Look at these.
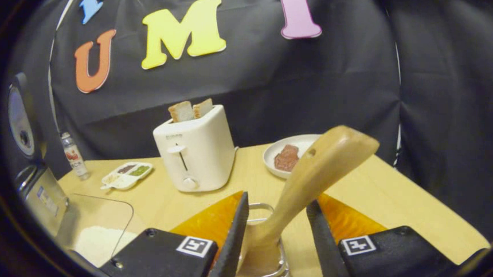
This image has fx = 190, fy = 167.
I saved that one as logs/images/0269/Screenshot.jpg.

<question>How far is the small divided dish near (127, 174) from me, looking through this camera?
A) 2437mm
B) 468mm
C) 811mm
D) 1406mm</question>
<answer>B</answer>
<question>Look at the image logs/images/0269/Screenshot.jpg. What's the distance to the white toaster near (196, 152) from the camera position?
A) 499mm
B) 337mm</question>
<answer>B</answer>
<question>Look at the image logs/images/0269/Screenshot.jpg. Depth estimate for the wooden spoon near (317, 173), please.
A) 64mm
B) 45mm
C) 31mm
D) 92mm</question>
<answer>D</answer>
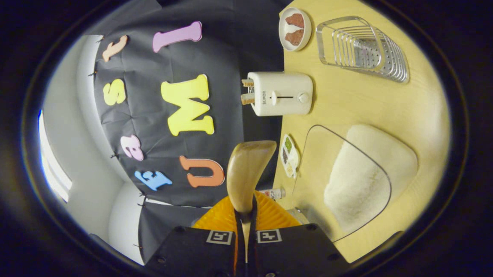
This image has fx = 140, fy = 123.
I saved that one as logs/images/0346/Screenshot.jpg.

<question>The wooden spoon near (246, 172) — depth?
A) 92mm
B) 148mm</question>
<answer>A</answer>
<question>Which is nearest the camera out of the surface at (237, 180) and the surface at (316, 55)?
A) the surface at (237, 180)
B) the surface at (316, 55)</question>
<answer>A</answer>
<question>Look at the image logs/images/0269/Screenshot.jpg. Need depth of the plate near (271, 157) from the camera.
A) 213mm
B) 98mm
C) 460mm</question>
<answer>C</answer>
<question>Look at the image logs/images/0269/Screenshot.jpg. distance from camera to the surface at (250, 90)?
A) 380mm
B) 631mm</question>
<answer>B</answer>
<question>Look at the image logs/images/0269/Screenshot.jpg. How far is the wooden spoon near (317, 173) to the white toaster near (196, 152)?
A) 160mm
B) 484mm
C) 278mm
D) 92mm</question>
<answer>C</answer>
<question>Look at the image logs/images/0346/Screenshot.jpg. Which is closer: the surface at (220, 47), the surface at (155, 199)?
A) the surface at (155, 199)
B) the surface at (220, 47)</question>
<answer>B</answer>
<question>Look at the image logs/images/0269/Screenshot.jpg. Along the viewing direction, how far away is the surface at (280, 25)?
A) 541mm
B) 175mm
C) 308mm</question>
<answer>A</answer>
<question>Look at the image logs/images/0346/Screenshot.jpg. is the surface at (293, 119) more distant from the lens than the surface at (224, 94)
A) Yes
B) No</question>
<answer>B</answer>
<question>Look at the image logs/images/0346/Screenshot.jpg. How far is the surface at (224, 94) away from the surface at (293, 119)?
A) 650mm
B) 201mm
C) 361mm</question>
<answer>C</answer>
